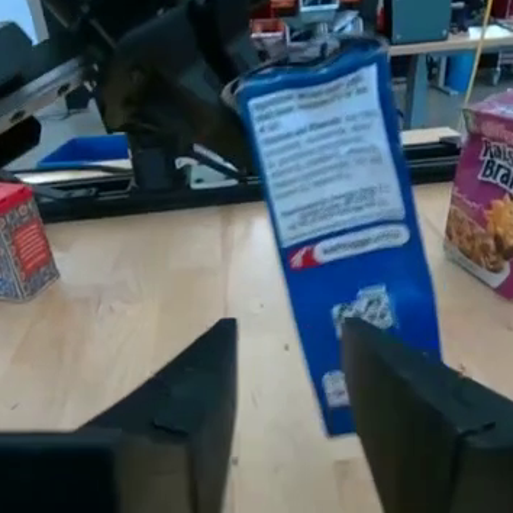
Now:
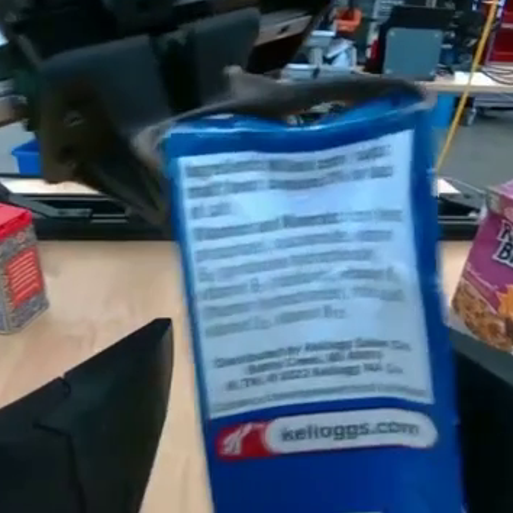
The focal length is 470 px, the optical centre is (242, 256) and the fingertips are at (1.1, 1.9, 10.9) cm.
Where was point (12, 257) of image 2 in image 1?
[17, 228]
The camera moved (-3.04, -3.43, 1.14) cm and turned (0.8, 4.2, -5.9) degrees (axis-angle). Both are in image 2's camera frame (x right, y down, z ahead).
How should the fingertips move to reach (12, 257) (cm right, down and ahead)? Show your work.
In image 1: (17, 228)
Lens distortion: small
Corrected for the turn = (17, 228) rotated by (-0.8, -4.2, 5.9) degrees = (-23, 208)
Shift in y = 208 - 257 = -49 px
Pixels from centre = 208 - 256 = -48 px
Depth = (focal length * move down - pixels from centre * move ahead) / shift = (470 * (-3.43) - (-48) * 1.14) / (-49) = (-1612.1 - (-54.72)) / (-49) = -1557.38 / (-49) = 31.8 cm
Right of the camera ≈ -15.7 cm
Down from the camera ≈ 0.0 cm
From the fingertips = (right, down, depth) - fingertips = (-15.7, 0.0, 31.8) - (1.1, 1.9, 10.9) = (-16.8, -1.9, 20.9) cm
If I closed now, would that point be between the fingertips? no
